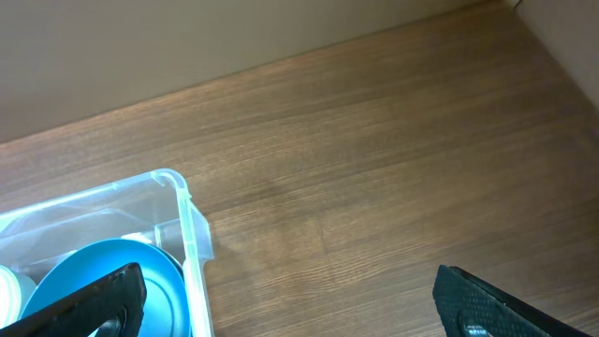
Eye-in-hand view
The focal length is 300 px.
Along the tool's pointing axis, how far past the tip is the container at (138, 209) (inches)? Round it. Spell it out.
ten inches

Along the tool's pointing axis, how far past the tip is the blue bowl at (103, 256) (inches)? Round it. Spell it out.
nine inches

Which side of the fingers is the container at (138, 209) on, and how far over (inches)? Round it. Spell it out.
eight inches left

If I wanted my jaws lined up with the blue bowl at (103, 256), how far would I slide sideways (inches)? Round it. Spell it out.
nine inches left

